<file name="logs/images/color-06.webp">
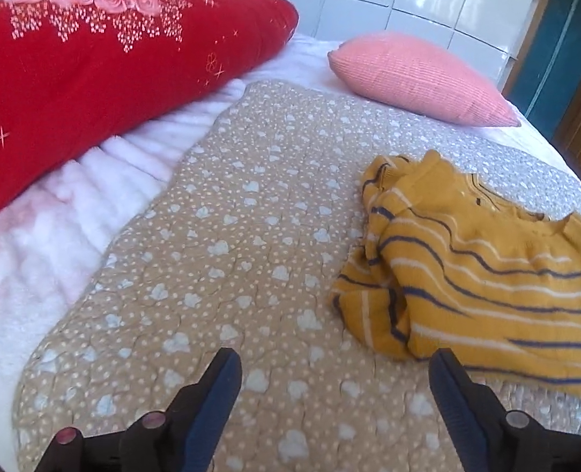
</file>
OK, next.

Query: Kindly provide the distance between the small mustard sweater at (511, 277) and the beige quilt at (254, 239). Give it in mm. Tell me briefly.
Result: 233 mm
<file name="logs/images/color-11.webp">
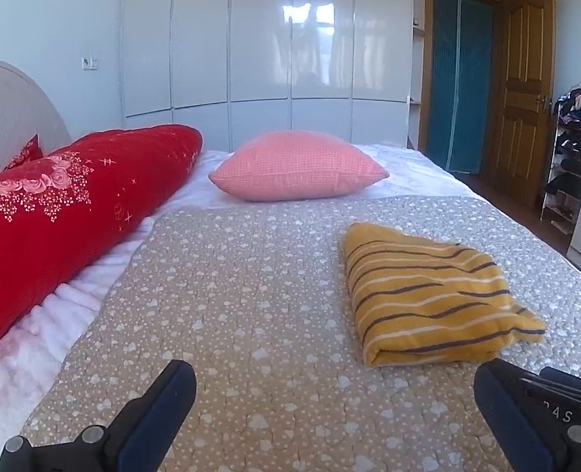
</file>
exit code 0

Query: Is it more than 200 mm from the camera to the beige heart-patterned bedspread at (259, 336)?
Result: Yes.
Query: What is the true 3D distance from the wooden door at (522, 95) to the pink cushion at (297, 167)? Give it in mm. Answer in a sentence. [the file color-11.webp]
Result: I'd say 2768 mm.
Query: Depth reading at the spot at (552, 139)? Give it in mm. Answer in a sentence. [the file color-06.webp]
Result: The depth is 2493 mm.
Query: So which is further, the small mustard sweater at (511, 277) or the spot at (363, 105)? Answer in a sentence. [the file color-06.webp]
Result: The spot at (363, 105), it's more distant.
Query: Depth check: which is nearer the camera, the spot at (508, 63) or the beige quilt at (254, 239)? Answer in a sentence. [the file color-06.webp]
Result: It looks like the beige quilt at (254, 239) is nearer.
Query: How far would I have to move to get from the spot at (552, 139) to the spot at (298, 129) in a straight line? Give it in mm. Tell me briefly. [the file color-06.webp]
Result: Roughly 3451 mm.
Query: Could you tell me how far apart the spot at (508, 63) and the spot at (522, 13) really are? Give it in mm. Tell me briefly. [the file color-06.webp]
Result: Around 657 mm.
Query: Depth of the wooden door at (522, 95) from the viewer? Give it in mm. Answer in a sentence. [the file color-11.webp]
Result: The wooden door at (522, 95) sits about 2239 mm away.
